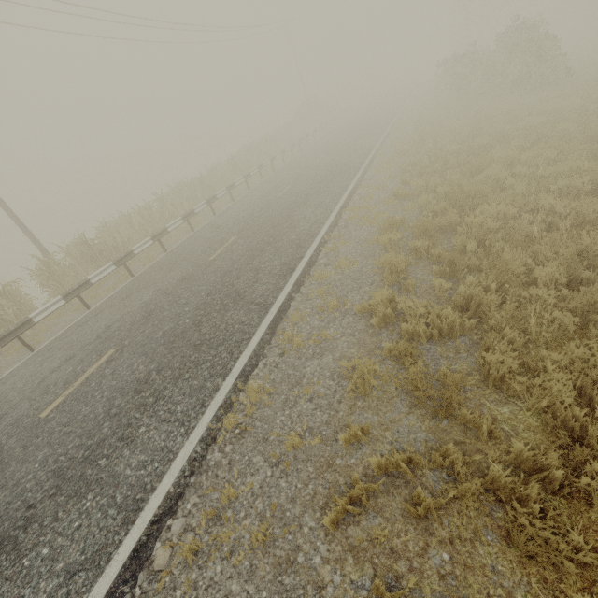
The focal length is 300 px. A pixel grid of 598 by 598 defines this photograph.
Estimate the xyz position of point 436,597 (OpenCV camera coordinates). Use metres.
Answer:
(1.14, 2.47, 2.48)

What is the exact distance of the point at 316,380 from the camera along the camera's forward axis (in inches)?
186

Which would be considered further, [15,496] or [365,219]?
[365,219]

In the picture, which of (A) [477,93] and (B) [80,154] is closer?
(A) [477,93]

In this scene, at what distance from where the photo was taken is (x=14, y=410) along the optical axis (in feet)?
20.3

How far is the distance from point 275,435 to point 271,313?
2771 millimetres

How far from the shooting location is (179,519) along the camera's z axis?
11.8 ft

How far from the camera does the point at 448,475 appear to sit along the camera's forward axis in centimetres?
316

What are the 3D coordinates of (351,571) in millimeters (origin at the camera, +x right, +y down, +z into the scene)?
(488, 2516, 2762)

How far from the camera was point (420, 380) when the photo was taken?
3.83 metres

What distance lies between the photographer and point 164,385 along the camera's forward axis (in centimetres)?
541

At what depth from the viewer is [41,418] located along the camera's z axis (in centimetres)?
565

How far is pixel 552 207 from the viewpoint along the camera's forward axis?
630 cm

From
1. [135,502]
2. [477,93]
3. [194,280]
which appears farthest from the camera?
[477,93]

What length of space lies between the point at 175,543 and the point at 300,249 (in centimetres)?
688

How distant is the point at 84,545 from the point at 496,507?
15.0ft

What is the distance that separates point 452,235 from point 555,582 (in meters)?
6.22

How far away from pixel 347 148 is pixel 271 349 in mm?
17603

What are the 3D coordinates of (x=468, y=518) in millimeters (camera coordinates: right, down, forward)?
(1614, 2085, 2846)

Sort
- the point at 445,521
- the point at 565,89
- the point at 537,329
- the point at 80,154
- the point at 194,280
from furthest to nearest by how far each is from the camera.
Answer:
the point at 80,154, the point at 565,89, the point at 194,280, the point at 537,329, the point at 445,521

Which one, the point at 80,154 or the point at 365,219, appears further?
the point at 80,154
